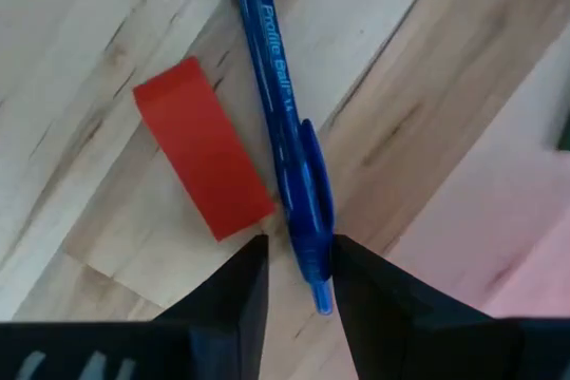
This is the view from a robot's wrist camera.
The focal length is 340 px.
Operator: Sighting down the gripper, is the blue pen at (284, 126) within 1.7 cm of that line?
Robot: Nope
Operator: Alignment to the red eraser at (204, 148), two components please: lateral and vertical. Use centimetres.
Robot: Shift 3.0 cm to the left and 3.3 cm up.
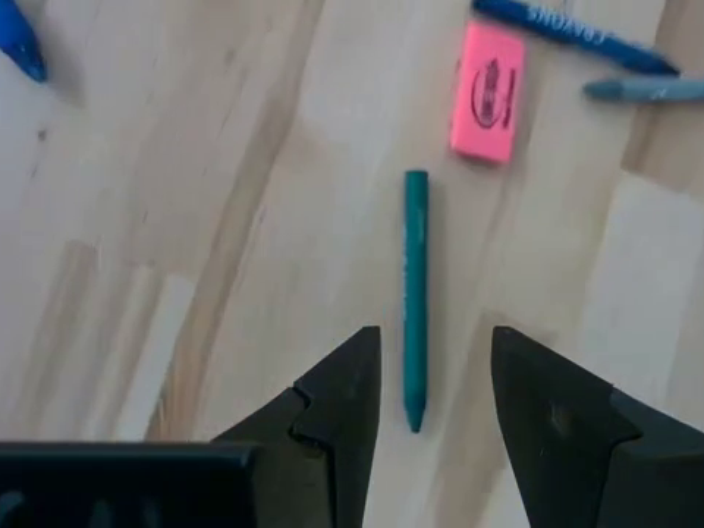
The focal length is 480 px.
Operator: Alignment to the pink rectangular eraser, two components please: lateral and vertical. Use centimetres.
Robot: Shift 2.1 cm to the right and 5.1 cm up.
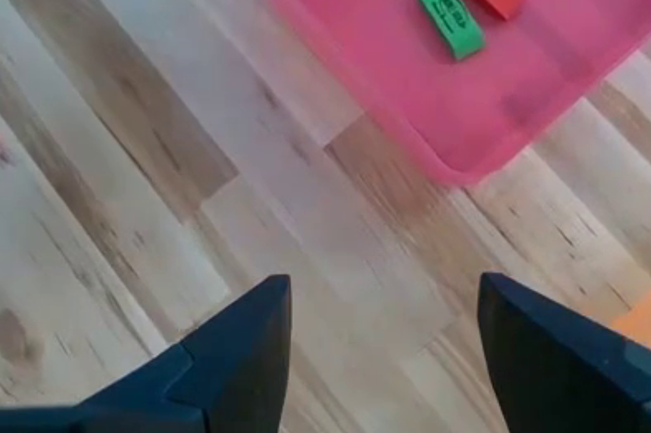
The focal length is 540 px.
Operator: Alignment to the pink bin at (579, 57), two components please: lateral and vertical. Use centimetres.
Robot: Shift 12.7 cm to the right and 2.7 cm up.
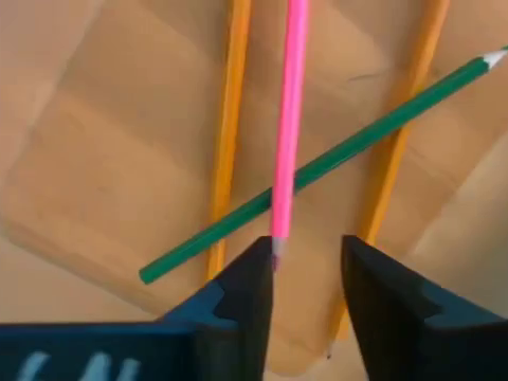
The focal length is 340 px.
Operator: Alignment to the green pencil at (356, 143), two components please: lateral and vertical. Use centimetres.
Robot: Shift 2.2 cm to the right and 2.4 cm up.
